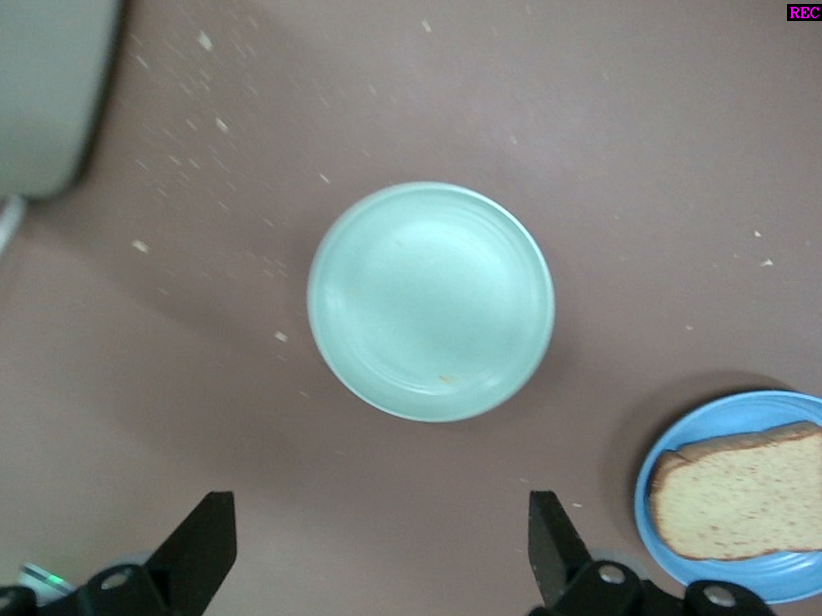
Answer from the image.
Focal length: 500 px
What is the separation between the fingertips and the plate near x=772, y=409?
15.2 inches.

